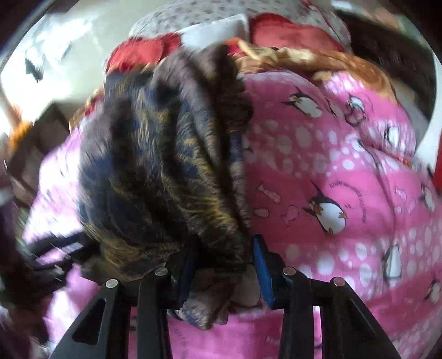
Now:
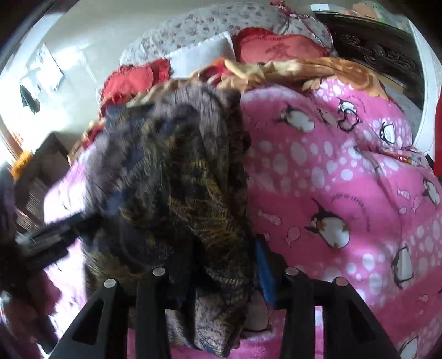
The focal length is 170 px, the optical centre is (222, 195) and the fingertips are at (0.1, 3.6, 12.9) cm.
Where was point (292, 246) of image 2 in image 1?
[289, 225]
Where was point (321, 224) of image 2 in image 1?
[318, 208]
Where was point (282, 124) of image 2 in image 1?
[291, 107]
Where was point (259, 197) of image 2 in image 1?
[261, 173]
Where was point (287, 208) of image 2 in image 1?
[287, 188]
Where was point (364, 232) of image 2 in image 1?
[359, 223]
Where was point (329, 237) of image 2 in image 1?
[325, 222]
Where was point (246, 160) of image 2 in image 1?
[251, 136]
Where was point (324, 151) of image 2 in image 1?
[328, 139]
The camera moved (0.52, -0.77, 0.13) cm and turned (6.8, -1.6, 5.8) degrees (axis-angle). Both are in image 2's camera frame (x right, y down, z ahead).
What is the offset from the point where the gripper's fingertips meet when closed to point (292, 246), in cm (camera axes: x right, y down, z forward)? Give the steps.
Same point in image 1: (289, 225)
Lens distortion: small
Corrected for the turn = (289, 225) rotated by (-6.8, 1.6, -5.8) degrees = (300, 239)
Disparity in x = 300 - 292 = 8 px, too small to triangulate
Depth ~ 13.0 cm
Right of the camera ~ 5.9 cm
Down from the camera ~ 4.3 cm
From the fingertips = (right, down, depth) - fingertips = (5.9, 4.3, 13.0) - (0.1, 3.6, 12.9) = (5.8, 0.7, 0.1) cm
Would closing now pinch that exact spot? no
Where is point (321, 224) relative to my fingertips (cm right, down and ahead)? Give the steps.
Same point in image 1: (318, 208)
Lens distortion: too large to triangulate
Depth ~ 14.3 cm
Right of the camera ~ 9.6 cm
Down from the camera ~ 2.8 cm
From the fingertips = (right, down, depth) - fingertips = (9.6, 2.8, 14.3) - (0.1, 3.6, 12.9) = (9.5, -0.8, 1.4) cm
Would closing now pinch that exact spot? no
